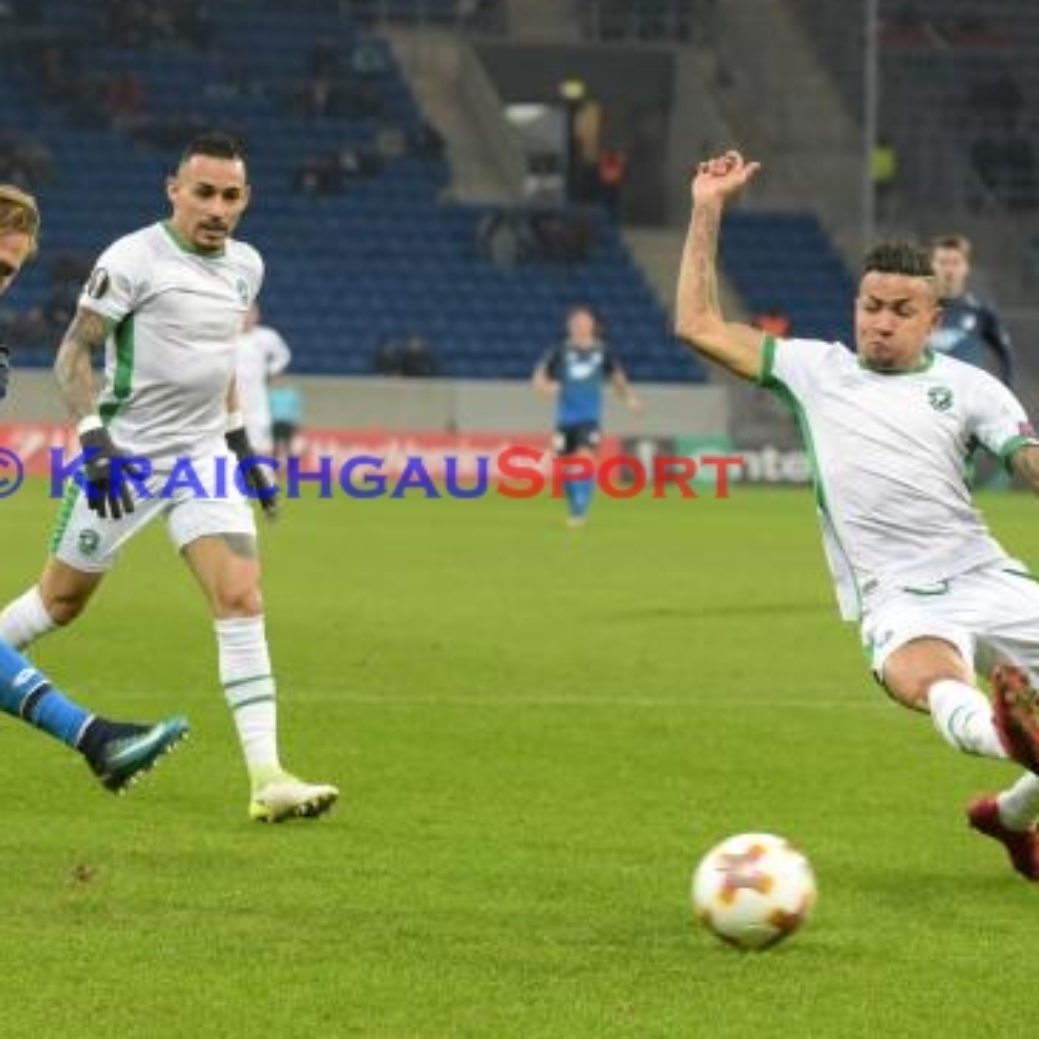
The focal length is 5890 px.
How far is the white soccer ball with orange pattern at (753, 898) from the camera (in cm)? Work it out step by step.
Edges: (690, 889), (817, 889)
Real size: about 31.6 cm
Apparent size = 817 - 690 = 127 px
Distance from the camera = focal length * real size / apparent size = 5890 * 31.6 / 127 = 1465.5 cm
